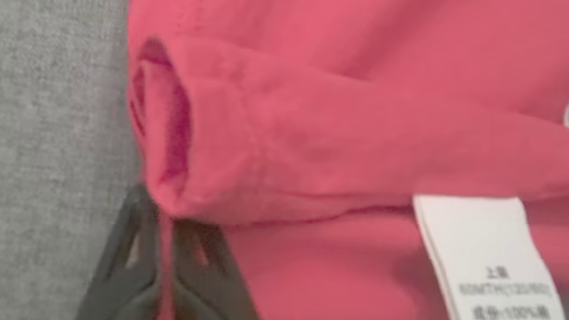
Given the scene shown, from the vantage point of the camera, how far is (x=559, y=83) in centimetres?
16.5

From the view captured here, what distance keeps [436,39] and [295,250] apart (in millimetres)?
73

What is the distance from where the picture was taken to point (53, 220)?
0.105 m

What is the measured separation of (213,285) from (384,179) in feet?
0.185

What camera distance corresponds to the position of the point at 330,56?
13.2 centimetres

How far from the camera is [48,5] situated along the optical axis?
114 millimetres

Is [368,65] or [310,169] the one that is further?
[368,65]

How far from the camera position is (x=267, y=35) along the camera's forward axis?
5.07 inches

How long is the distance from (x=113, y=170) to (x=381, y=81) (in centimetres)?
7.1

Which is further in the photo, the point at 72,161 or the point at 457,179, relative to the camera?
the point at 457,179

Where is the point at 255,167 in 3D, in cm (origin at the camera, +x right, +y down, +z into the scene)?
(-0.6, 0.1, 10.5)

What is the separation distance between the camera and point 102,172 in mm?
112

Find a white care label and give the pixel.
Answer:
(491, 277)

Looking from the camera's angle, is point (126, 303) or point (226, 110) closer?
point (126, 303)

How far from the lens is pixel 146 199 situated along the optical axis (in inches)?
3.66

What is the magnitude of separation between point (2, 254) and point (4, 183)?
15mm

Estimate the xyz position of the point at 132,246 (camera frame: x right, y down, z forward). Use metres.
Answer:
(-0.025, 0.014, 0.084)

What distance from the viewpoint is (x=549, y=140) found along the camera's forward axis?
144 mm
